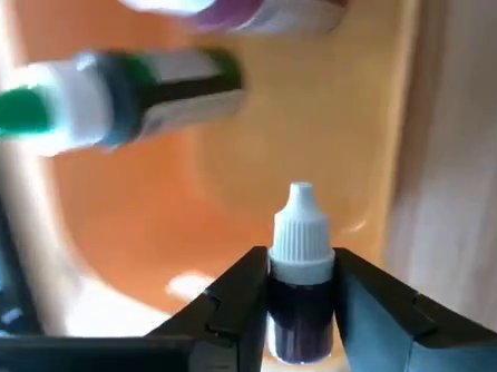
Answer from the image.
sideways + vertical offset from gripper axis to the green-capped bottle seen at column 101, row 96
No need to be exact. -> left by 6 cm, up by 5 cm
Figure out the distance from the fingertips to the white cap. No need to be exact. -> ~2 cm
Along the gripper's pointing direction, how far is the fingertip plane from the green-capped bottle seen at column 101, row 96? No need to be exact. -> ~2 cm
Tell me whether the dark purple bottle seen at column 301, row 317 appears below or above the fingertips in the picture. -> below
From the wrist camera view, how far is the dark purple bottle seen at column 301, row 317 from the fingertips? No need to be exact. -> ~2 cm
